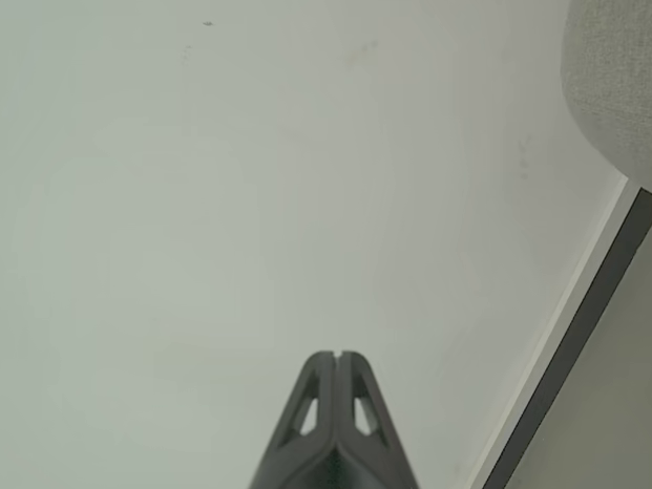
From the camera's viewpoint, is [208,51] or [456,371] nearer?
[208,51]

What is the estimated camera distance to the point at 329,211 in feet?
2.13

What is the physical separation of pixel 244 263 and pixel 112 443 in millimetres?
360

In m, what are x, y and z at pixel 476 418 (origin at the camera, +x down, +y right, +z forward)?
(0.269, 0.232, 0.755)

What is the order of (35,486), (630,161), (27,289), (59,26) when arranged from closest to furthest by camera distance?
(630,161) < (59,26) < (27,289) < (35,486)

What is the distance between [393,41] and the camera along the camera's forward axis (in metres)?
0.59

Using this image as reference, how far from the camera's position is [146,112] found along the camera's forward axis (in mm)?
607

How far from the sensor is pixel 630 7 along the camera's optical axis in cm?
28.8

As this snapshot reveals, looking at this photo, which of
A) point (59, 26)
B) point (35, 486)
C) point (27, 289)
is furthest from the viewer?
point (35, 486)

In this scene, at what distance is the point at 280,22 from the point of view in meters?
0.58

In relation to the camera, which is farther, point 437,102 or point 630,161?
point 437,102

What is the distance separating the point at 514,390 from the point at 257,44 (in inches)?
22.98

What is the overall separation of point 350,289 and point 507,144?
0.26 m

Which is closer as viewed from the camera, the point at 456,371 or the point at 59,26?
the point at 59,26

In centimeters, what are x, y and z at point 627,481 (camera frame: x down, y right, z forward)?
(29.9, 38.5, 59.3)

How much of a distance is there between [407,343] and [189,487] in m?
0.42

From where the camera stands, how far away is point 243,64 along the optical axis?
596mm

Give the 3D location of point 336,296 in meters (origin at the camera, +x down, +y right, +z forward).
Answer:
(0.070, 0.012, 0.682)

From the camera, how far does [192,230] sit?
2.130ft

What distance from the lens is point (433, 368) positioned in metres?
0.72

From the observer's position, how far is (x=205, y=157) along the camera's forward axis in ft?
2.05

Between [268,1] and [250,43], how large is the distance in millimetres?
44

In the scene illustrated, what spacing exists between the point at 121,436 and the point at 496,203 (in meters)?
0.63
